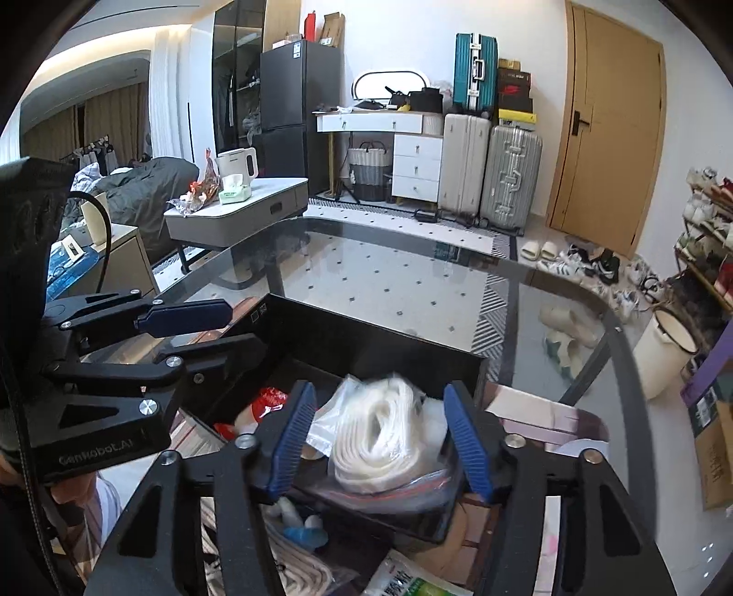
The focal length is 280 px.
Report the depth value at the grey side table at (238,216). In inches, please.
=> 37.7
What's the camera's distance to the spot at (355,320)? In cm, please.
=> 19.4
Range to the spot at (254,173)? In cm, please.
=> 117.0
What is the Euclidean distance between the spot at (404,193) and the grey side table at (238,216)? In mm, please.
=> 1315
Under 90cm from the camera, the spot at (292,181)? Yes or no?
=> No
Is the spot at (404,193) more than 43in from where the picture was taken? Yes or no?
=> Yes
